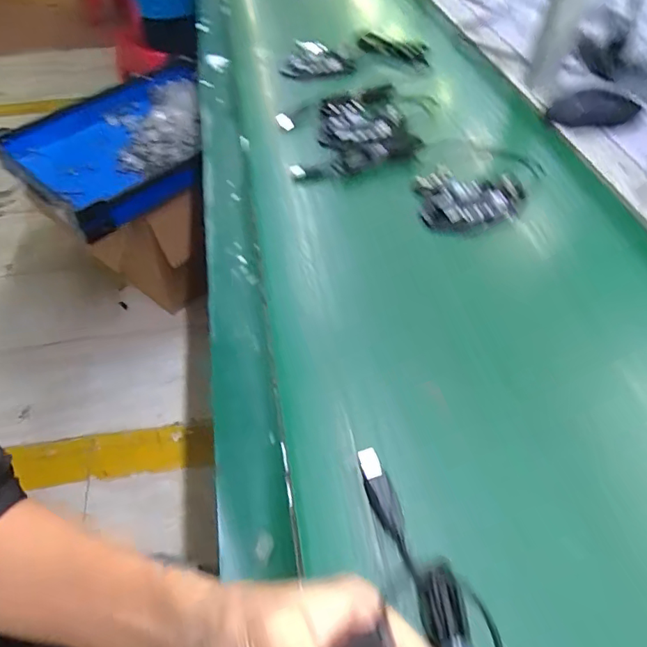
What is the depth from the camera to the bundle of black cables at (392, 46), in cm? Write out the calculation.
Opposite edges: (356, 41), (426, 56)
Actual size across the line of sight: about 11.7 cm
Apparent size = sqrt((426 - 356)^2 + (56 - 41)^2) = 72 px
Focal length: about 490 px
Distance = focal length * actual size / apparent size = 490 * 11.7 / 72 = 79.6 cm
